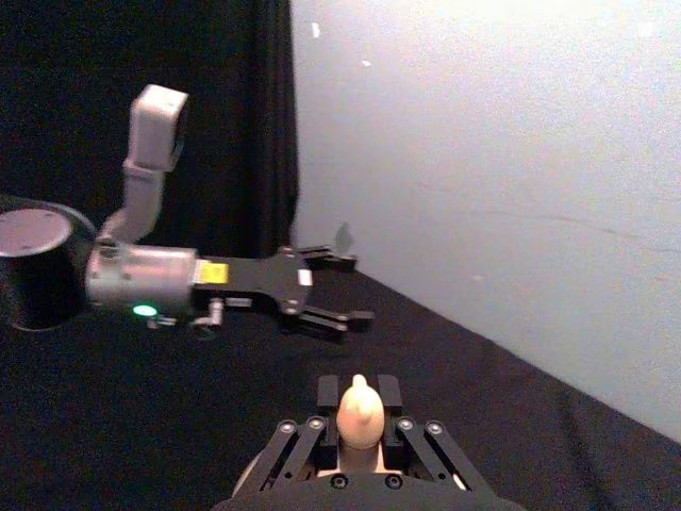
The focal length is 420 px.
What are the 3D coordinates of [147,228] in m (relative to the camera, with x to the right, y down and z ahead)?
(-0.138, -0.020, 0.303)

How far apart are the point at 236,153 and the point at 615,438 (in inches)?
33.83

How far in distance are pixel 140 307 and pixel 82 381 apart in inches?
6.71

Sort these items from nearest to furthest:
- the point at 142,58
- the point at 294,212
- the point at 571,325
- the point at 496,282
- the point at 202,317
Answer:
the point at 202,317 → the point at 571,325 → the point at 496,282 → the point at 142,58 → the point at 294,212

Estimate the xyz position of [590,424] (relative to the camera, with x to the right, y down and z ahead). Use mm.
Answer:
(241, 161, 397)

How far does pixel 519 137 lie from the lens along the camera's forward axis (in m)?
0.490

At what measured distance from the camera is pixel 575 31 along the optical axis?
422 millimetres

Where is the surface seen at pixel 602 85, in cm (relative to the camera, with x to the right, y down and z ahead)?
(26.0, -16.7, 40.7)

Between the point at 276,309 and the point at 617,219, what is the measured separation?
0.343 metres

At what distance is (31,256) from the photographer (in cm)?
29.3

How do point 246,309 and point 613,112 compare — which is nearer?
point 246,309

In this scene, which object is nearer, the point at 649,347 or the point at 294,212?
the point at 649,347

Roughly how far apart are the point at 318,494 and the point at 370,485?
0.012 metres

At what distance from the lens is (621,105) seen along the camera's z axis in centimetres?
39.5

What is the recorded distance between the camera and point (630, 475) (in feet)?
1.118

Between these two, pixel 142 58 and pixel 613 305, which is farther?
pixel 142 58

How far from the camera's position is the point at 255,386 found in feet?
1.427

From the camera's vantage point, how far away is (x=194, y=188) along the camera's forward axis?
93.6 centimetres

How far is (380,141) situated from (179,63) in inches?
18.40

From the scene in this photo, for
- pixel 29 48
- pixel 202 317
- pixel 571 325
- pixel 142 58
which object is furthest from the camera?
pixel 142 58

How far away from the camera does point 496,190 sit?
0.527 meters

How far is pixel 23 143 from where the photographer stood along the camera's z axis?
0.759 metres

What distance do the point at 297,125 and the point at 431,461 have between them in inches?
36.49
